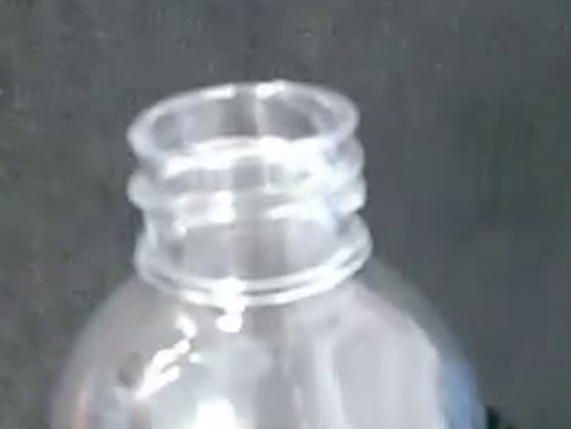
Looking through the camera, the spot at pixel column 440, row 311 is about 233 mm away.
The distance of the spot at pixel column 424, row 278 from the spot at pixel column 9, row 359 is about 96 mm.
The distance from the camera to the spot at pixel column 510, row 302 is 235 mm.
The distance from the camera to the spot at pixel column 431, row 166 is 233 mm.
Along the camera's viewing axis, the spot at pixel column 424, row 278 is 232 mm out.
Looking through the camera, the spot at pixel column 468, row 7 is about 235 mm away.
